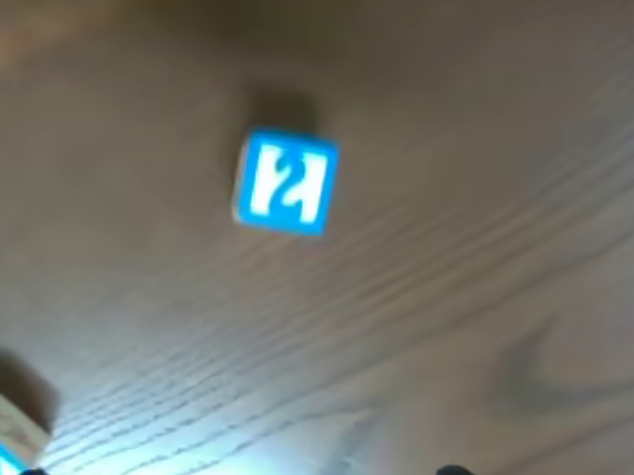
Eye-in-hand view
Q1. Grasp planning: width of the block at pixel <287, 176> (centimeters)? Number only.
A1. 3.0

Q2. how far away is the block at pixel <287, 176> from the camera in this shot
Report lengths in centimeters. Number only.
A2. 19.0

